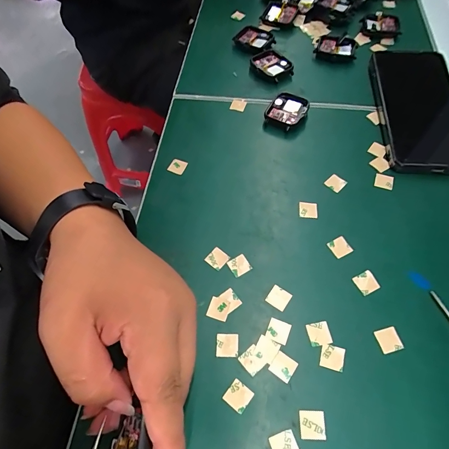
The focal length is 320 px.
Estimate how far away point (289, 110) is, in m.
0.324
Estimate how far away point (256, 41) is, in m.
0.388
